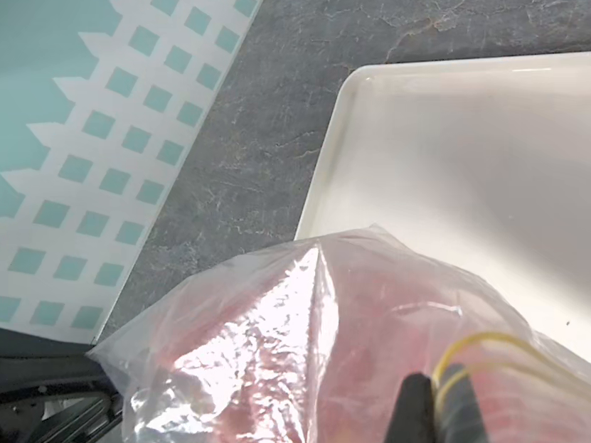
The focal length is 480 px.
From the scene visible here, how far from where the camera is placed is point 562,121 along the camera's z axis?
303mm

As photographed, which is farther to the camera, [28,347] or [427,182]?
[427,182]

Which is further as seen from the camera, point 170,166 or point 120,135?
point 170,166

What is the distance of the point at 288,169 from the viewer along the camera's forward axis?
53.6 centimetres

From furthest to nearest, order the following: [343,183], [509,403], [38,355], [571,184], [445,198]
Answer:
[343,183] > [445,198] > [571,184] > [38,355] > [509,403]

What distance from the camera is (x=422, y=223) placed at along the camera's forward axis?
1.242 feet

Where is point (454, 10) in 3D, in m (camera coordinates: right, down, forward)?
(0.147, -0.185, 0.411)

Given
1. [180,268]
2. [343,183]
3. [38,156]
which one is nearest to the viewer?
[343,183]

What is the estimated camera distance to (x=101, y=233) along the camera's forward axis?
2.542ft

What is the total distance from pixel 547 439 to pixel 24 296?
0.775 meters

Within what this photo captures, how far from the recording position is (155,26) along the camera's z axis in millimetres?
709

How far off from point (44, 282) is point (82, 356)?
0.582 metres

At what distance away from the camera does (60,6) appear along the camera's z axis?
0.652 meters

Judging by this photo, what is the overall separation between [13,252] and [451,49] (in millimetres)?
600

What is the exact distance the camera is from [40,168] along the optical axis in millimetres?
710

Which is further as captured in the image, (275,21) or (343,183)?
(275,21)

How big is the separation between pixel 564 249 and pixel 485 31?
19.7 cm

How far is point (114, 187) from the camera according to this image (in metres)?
0.762

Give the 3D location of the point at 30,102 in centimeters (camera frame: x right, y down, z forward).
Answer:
(-30.7, -14.2, 67.7)

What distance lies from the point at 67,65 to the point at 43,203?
168 mm

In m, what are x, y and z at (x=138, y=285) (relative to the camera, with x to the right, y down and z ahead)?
(-0.184, 0.068, 0.699)

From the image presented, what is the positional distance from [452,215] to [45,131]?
0.550 metres

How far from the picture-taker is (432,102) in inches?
15.67
